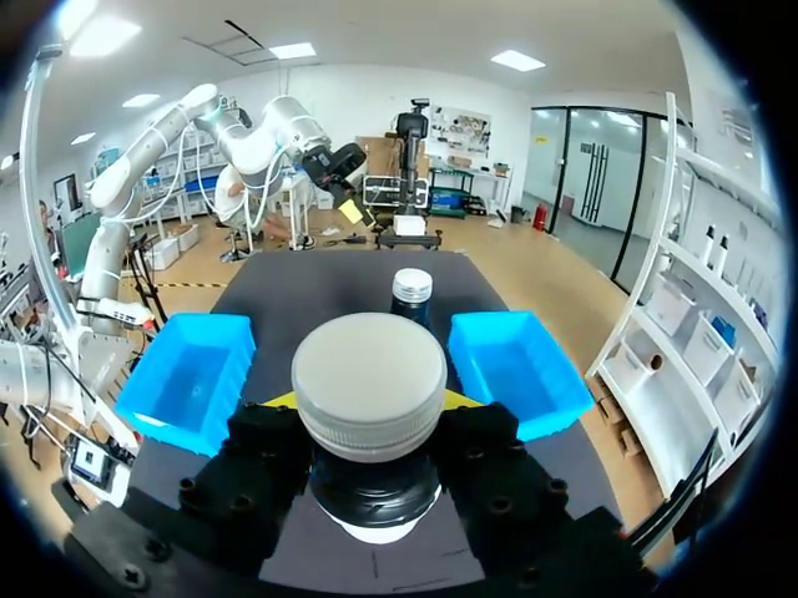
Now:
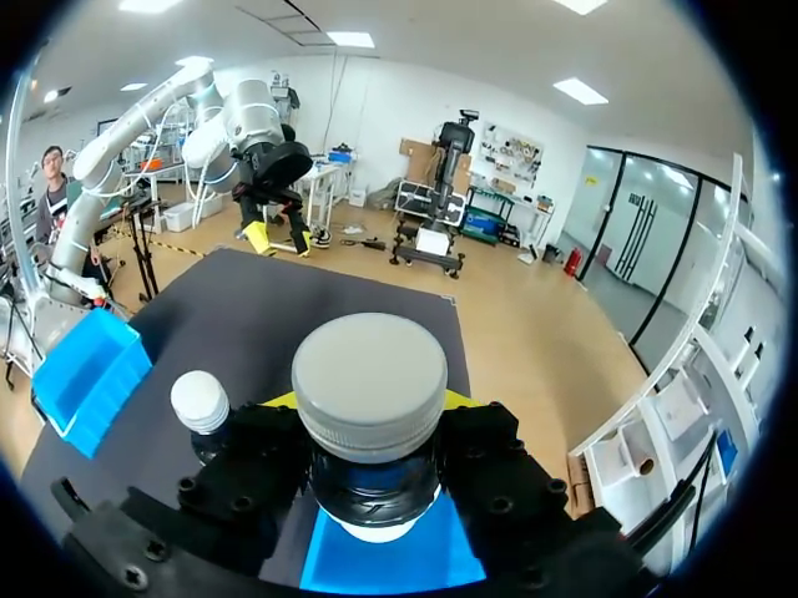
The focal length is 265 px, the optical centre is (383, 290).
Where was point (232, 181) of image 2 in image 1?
[276, 186]
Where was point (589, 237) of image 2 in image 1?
[550, 192]
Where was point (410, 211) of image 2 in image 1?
[379, 203]
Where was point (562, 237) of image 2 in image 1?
[525, 197]
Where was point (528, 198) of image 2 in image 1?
[485, 168]
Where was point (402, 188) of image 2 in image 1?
[366, 184]
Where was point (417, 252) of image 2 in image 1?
[398, 237]
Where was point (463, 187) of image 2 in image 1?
[423, 170]
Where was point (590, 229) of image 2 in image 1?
[549, 184]
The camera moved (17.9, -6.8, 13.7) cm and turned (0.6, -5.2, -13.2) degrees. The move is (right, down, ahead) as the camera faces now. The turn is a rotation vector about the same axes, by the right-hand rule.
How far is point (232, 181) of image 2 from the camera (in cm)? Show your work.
In image 1: (276, 186)
Lens distortion: too large to triangulate
Estimated depth ≈ 45.7 cm
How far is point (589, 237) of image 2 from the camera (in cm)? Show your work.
In image 1: (550, 192)
Lens distortion: too large to triangulate
Estimated depth ≈ 315.8 cm
